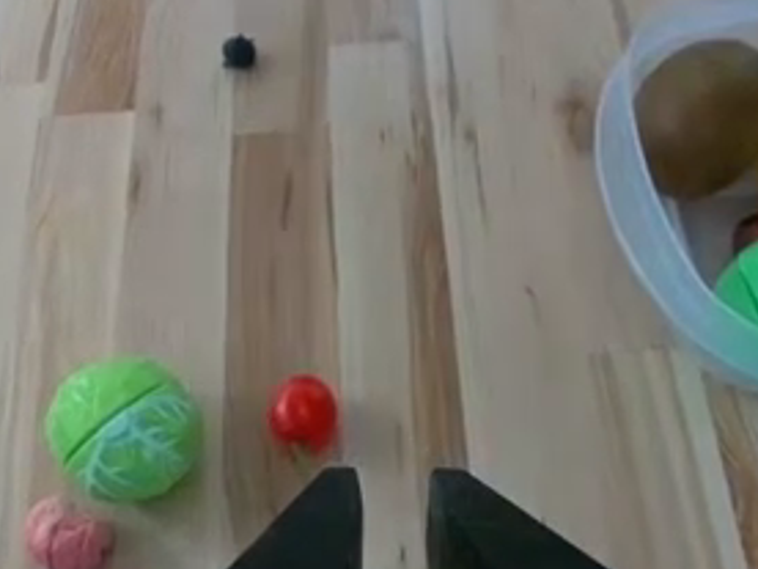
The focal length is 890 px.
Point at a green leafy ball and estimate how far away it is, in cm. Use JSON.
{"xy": [122, 432], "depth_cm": 27.9}
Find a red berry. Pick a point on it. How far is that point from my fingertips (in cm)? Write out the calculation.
Where the fingertips would meet: at (411, 516), depth ≈ 11.0 cm
Red berry: at (300, 410), depth ≈ 30.1 cm
Forward = object depth - fingertip depth = 30.1 - 11.0 = 19.1 cm
Right of the fingertips ≈ -1.9 cm
Down from the fingertips ≈ -0.2 cm
Distance = sqrt(forward^2 + right^2 + down^2) = sqrt(19.1^2 + (-1.9)^2 + (-0.2)^2) = 19.2 cm
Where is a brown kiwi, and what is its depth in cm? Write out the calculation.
Position in the image: (707, 111)
Edges: (679, 54), (740, 177)
Apparent span = sqrt((740 - 679)^2 + (177 - 54)^2) = 137 px
Real span ≈ 5.0 cm
Distance = focal length * real span / apparent span = 890 * 5.0 / 137 = 32.5 cm
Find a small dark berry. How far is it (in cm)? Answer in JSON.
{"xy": [243, 50], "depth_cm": 39.4}
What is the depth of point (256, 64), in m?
0.40
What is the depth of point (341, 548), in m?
0.08
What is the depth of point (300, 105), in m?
0.38
